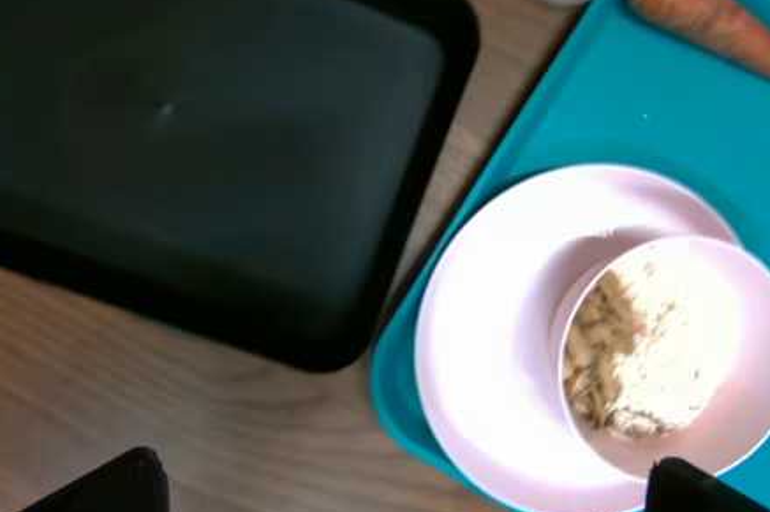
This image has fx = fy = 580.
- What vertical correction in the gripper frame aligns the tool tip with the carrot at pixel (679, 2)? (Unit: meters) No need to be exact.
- The gripper should go 0.07 m up.
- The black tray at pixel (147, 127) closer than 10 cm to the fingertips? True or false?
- false
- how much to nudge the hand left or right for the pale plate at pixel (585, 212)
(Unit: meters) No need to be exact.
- I'd say 0.09 m to the right.
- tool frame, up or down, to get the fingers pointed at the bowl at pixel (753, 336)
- Go down.
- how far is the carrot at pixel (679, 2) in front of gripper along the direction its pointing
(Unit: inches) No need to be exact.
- Close to 9 in.
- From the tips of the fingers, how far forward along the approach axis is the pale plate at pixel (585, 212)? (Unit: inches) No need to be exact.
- Roughly 8 in ahead of the tips.
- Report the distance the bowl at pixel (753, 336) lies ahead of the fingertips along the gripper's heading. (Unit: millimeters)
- It's 179 mm.
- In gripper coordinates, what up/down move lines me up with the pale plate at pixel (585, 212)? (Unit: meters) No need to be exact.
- Shift 0.03 m down.
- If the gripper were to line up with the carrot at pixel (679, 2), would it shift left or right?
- It's right for the carrot at pixel (679, 2).
